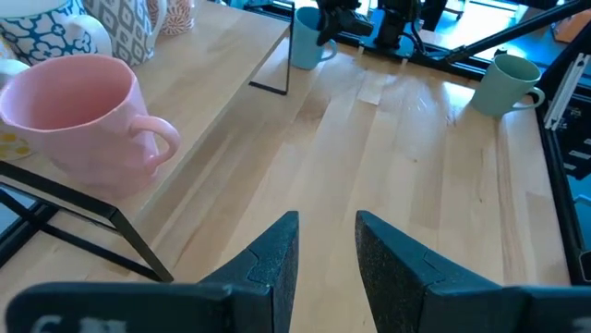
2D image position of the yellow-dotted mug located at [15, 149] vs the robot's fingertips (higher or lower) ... higher
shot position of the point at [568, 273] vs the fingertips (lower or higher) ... lower
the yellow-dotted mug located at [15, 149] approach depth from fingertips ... 16.7 cm
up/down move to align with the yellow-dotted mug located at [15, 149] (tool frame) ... down by 2.1 cm
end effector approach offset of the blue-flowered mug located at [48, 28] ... 19.8 cm
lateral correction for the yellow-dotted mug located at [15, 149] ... left
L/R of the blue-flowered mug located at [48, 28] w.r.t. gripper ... left
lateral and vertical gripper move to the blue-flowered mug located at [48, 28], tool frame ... left by 23.7 cm; up by 8.4 cm
